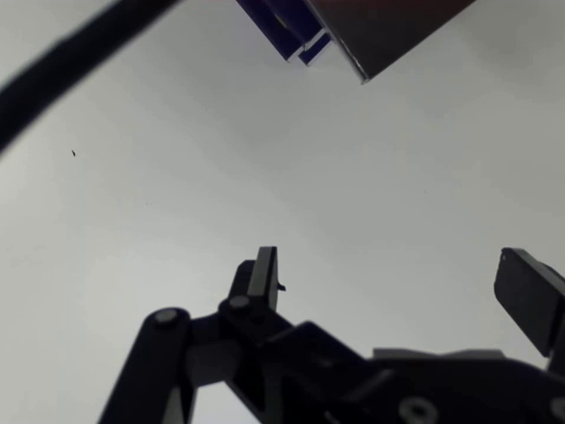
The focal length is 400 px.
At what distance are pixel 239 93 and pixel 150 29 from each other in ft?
0.221

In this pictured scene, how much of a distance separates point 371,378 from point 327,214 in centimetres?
20.6

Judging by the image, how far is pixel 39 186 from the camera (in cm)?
30.2

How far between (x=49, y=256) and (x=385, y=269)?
25.2cm

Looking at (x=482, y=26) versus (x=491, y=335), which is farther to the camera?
(x=491, y=335)

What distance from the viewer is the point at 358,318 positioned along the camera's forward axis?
0.300m

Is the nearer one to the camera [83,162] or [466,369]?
[466,369]

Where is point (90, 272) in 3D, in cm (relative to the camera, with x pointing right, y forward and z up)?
(-14.5, 31.4, -4.6)

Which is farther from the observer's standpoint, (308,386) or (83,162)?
(83,162)

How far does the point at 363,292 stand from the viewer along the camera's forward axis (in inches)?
11.59

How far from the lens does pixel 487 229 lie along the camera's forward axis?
27.3cm

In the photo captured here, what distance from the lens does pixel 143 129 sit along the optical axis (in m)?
0.282

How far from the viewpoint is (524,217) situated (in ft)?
0.880

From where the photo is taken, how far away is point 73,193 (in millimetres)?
300

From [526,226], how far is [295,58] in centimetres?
19.4

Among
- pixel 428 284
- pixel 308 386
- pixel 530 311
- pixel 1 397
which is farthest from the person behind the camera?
pixel 1 397

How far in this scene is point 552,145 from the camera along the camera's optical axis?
0.255 meters

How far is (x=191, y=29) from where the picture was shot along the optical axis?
0.862ft

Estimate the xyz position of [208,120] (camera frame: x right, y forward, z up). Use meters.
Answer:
(-0.050, 0.276, 0.062)

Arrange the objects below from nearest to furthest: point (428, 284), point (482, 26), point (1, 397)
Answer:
point (482, 26)
point (428, 284)
point (1, 397)

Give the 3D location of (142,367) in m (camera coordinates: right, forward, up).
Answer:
(-0.031, 0.091, -0.035)

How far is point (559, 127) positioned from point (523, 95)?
3.3cm

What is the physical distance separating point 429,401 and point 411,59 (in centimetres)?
23.0
